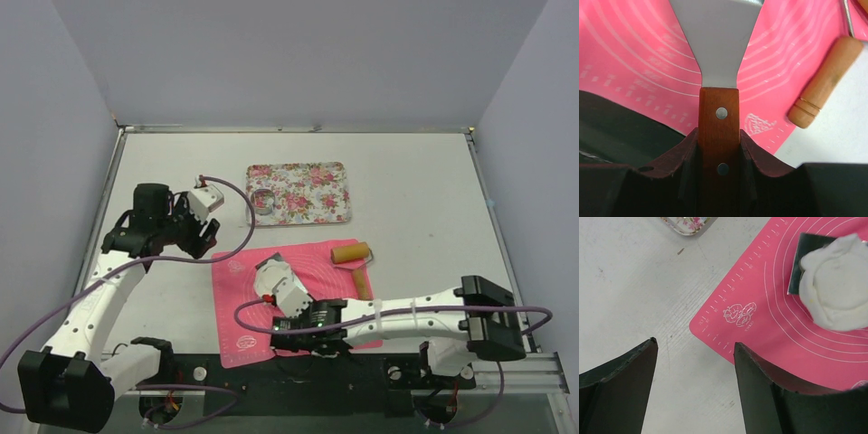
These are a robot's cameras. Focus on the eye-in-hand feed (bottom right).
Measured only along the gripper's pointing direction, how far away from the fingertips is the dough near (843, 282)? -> 3.6 in from the fingertips.
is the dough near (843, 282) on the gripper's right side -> yes
